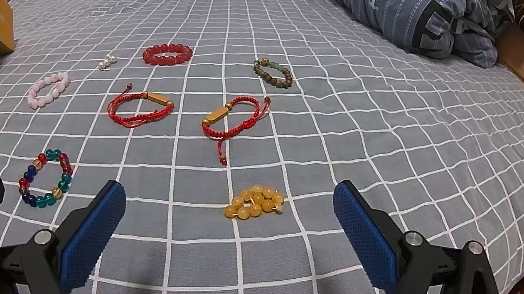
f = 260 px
1. Give me the longest visible dimension of the yellow beads. Tell me briefly.
The estimate for the length of the yellow beads is 4.7 centimetres.
